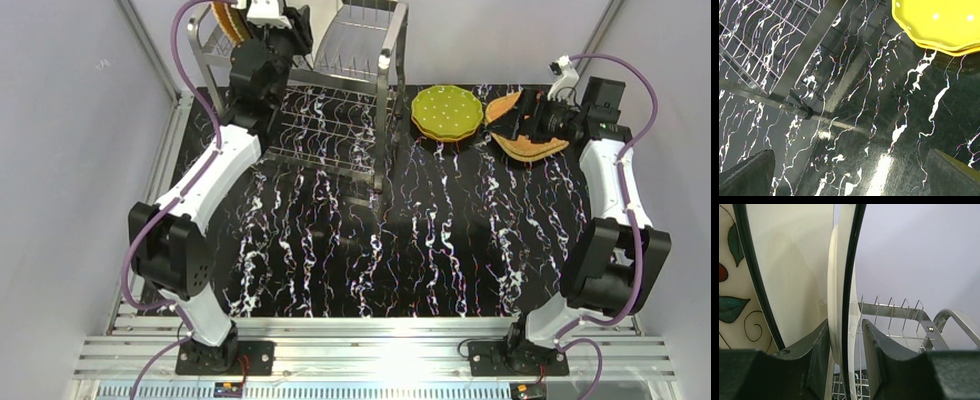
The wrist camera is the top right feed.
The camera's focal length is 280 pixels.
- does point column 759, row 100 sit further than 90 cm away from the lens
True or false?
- false
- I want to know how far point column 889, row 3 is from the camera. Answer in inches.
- Around 18 in.
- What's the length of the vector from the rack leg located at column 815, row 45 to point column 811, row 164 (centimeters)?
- Approximately 19 cm.
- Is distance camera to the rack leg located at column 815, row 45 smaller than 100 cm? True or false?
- true
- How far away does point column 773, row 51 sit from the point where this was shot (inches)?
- 22 in.
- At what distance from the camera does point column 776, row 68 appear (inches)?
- That's 22 in.
